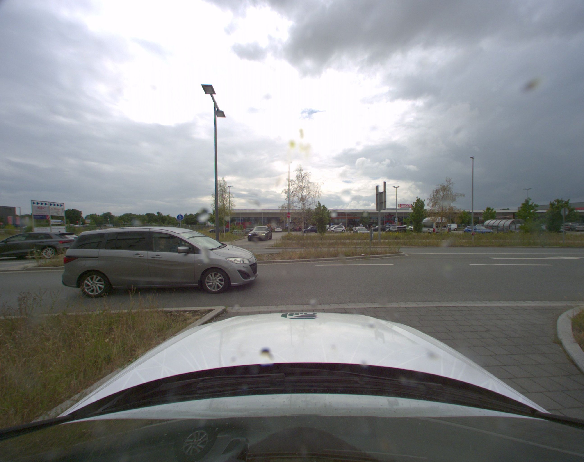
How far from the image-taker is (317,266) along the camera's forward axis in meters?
8.28

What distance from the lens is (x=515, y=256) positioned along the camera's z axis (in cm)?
1030

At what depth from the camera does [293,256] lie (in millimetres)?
9615

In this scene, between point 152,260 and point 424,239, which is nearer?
point 152,260

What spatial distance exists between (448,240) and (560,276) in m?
12.4

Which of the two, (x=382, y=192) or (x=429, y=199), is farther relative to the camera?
(x=429, y=199)

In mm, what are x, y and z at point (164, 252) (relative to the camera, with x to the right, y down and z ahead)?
(-3104, 536, 5162)

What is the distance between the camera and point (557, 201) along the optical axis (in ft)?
89.6

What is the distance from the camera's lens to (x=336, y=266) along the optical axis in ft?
26.9

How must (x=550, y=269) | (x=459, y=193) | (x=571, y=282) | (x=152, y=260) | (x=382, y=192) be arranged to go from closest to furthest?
(x=152, y=260), (x=571, y=282), (x=550, y=269), (x=382, y=192), (x=459, y=193)

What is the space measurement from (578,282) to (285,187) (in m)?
22.1

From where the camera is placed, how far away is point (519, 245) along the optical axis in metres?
15.6

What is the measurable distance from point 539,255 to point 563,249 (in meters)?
5.96

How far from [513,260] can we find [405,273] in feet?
20.7

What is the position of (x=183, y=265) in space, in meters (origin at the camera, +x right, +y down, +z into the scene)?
(-2.66, 0.83, 5.14)

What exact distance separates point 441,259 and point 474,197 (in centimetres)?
2615

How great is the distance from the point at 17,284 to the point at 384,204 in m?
18.1

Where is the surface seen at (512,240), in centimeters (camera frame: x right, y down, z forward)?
(1700, 83, 1716)

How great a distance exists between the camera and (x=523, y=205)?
4026cm

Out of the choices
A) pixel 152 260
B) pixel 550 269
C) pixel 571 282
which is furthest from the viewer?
pixel 550 269

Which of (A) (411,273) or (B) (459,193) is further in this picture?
(B) (459,193)

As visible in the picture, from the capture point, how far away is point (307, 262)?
9011mm

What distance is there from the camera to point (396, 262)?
8.91 metres
